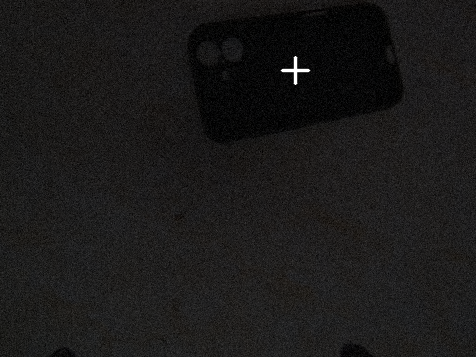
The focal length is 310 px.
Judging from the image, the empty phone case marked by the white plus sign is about 6 inches long.
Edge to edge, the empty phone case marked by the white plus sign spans 3 inches.
